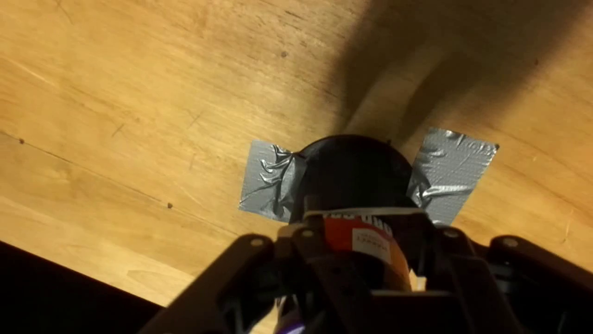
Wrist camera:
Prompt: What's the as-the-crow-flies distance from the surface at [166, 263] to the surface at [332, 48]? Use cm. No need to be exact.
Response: 26 centimeters.

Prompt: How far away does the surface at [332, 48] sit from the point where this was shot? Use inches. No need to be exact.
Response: 8 inches.

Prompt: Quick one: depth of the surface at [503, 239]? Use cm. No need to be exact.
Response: 12 centimeters.

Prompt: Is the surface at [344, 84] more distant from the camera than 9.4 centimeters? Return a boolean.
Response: True

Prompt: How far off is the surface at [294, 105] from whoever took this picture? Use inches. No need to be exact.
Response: 9 inches.

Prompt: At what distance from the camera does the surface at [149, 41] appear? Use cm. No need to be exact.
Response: 22 centimeters.

